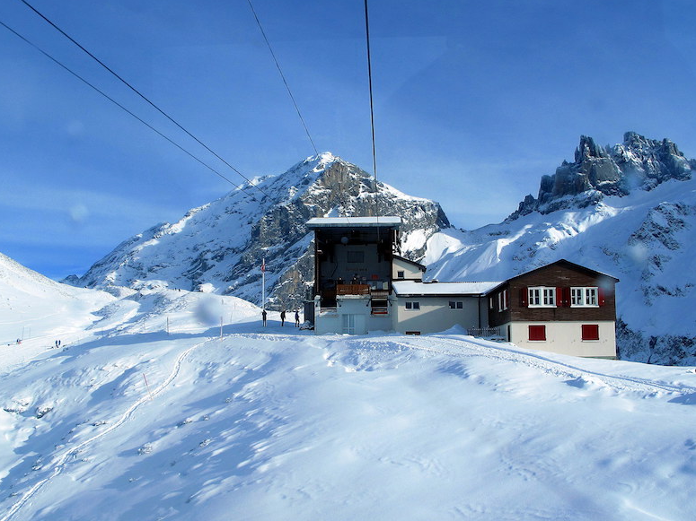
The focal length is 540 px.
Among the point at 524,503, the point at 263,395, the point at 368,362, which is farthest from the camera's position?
the point at 368,362

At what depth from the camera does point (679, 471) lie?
9.13m

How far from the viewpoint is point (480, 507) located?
8555 millimetres

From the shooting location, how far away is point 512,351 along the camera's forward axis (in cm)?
2627

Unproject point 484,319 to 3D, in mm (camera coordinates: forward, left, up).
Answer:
(40837, -10301, -4540)

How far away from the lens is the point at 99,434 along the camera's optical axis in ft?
61.7

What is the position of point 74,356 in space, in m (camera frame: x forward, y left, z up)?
(35.46, 18.19, -6.43)

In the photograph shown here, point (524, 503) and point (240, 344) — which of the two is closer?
point (524, 503)

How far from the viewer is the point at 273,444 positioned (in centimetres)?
1336

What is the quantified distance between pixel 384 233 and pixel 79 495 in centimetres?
4348

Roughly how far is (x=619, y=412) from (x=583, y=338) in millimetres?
24861

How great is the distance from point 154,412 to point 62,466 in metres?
4.52

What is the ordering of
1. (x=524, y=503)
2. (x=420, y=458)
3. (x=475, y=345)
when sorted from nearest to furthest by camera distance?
(x=524, y=503) → (x=420, y=458) → (x=475, y=345)

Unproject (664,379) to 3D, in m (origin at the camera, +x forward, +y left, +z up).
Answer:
(18.12, -10.58, -4.03)

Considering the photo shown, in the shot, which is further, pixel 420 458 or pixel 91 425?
pixel 91 425

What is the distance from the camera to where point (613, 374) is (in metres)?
19.6

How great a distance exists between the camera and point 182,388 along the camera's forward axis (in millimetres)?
23602

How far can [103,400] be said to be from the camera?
2358 centimetres

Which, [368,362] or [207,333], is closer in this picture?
[368,362]

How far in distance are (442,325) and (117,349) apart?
22608 mm

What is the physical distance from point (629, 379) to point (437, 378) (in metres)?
6.37

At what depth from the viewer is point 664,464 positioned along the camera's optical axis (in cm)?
947

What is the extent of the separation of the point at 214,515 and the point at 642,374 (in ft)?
53.7
